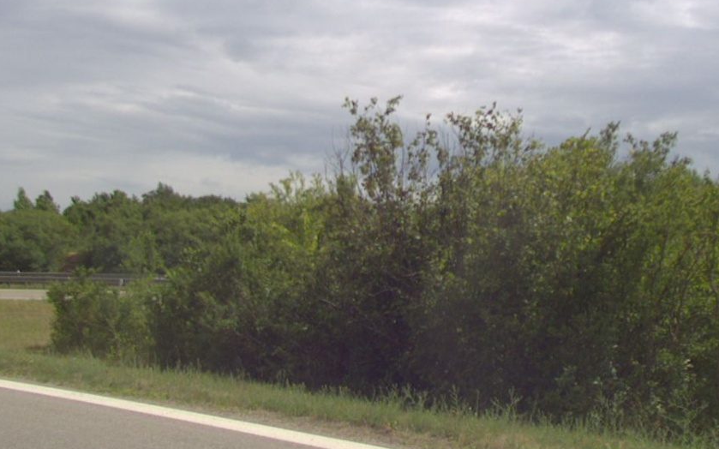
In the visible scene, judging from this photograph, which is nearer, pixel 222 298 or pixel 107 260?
pixel 222 298

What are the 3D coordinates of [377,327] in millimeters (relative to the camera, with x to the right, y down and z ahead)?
(282, 1544, 13123)

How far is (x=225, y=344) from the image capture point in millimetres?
15541

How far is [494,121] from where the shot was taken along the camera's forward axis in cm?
1428

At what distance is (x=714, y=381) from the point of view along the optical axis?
13.0 m

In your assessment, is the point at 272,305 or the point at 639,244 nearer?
the point at 639,244

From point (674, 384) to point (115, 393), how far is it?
803 cm

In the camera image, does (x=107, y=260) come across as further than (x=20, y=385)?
Yes

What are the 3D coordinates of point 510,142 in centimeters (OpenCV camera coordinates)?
(231, -121, 1305)

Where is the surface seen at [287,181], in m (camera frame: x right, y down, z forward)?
(-1.77, -1.04, 21.10)

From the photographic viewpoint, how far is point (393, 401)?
13396mm

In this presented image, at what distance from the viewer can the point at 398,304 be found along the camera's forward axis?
13.3 metres

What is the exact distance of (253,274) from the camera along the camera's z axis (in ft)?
55.0

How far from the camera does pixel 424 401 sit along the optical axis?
1316cm

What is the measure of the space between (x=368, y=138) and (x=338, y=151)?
61cm

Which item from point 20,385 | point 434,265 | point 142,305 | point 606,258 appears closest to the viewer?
point 20,385

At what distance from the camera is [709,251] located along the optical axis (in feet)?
40.1

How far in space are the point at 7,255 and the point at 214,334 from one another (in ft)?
188

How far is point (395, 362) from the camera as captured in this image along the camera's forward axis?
13.8 metres

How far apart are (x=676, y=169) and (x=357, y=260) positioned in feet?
16.3

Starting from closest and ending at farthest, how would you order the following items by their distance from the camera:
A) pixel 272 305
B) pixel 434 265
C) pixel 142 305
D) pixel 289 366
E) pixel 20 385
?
1. pixel 20 385
2. pixel 434 265
3. pixel 289 366
4. pixel 272 305
5. pixel 142 305

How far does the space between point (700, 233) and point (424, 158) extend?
4.33 meters

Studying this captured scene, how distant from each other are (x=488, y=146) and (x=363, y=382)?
14.0ft
